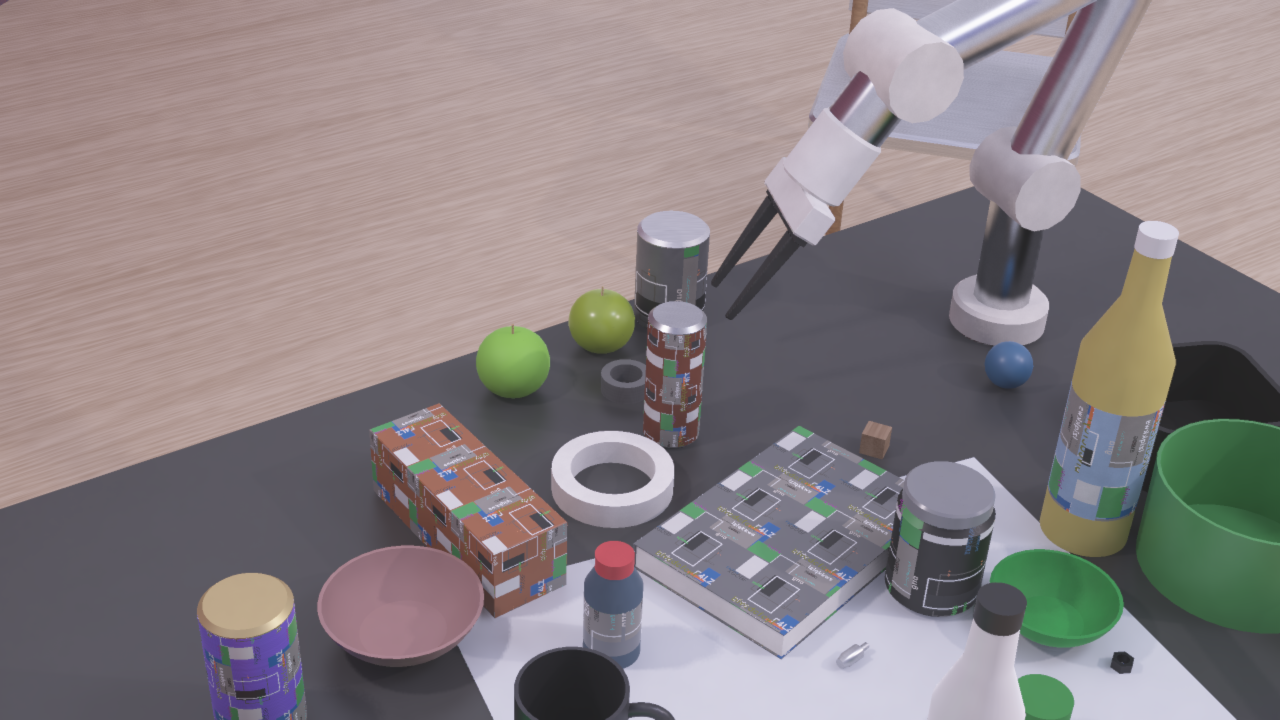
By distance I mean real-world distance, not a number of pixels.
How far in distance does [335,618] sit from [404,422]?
20.3cm

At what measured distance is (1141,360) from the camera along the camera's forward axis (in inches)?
48.82

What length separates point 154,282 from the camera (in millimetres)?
2934

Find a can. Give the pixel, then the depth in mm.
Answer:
(252, 649), 1072 mm

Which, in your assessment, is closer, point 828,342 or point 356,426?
point 356,426

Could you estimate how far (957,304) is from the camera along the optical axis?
1.628 meters

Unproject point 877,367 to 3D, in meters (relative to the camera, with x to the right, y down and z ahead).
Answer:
(0.241, 0.008, 1.580)

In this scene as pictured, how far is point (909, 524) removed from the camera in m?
1.238

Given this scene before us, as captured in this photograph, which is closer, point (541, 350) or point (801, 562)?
point (801, 562)

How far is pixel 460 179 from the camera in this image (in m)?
3.323

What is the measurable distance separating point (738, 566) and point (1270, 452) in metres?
0.487

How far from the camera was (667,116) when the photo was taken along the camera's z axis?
3.621m

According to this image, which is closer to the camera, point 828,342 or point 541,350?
point 541,350

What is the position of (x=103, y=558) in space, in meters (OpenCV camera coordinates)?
(-0.447, 0.166, 1.301)

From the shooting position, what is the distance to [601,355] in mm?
1580

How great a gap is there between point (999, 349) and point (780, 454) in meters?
0.278

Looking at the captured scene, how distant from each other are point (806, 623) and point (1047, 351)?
52.0 cm

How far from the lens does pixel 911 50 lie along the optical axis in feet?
4.417

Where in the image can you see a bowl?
(1061,596)
